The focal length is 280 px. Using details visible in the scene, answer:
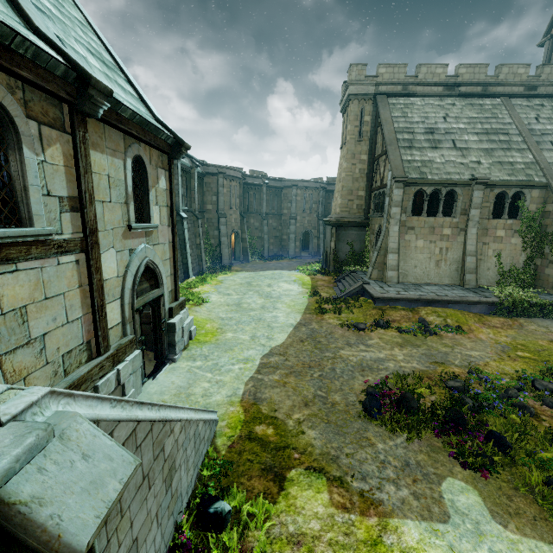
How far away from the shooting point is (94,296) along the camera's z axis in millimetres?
6090

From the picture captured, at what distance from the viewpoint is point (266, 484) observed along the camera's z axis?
5.51 metres

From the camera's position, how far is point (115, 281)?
6.95m

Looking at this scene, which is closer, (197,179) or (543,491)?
(543,491)

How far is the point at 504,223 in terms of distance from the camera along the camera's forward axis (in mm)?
17891

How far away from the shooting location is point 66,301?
5.45m

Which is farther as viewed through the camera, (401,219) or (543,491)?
(401,219)

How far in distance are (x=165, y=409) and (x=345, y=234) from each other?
849 inches

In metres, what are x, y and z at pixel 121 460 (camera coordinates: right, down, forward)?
(-1.15, 1.37, 2.05)

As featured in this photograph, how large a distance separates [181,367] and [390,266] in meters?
14.1

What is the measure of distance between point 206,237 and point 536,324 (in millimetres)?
25956

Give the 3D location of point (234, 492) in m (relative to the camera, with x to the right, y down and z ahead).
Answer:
(-0.78, 3.99, 5.12)

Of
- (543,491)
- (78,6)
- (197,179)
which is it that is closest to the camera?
(543,491)

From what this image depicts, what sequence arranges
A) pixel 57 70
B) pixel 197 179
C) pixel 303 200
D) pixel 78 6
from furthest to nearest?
1. pixel 303 200
2. pixel 197 179
3. pixel 78 6
4. pixel 57 70

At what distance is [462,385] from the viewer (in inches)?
320

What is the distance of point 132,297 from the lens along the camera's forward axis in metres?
7.59

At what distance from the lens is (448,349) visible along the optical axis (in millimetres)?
11594

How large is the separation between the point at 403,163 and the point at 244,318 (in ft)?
46.5

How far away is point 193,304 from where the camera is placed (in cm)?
1543

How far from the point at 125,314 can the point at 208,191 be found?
76.0 ft

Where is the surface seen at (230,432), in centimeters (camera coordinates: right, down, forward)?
(-114, 384, 680)

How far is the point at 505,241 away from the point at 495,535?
18523mm

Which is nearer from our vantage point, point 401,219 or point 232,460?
point 232,460
